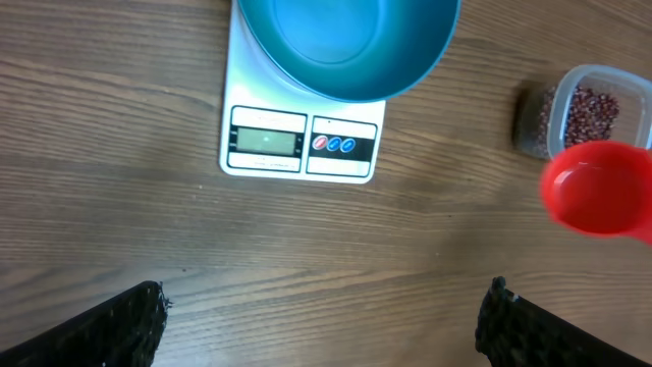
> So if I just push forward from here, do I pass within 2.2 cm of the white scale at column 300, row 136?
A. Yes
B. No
B
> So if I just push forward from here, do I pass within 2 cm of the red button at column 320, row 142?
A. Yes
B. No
B
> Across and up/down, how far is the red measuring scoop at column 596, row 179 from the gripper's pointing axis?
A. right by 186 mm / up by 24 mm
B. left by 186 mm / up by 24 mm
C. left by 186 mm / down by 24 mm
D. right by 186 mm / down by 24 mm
D
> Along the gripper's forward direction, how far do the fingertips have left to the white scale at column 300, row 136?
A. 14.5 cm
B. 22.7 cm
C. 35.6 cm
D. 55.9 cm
B
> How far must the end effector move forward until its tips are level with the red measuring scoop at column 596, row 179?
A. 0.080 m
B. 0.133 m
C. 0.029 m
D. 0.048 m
B
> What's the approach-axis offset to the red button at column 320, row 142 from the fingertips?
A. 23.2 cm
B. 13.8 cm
A
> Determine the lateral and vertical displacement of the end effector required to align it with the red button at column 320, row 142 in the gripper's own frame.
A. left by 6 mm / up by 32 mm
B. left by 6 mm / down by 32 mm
B
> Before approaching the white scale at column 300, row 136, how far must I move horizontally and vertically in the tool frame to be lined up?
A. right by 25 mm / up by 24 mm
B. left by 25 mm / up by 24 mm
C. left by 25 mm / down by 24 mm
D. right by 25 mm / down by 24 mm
C
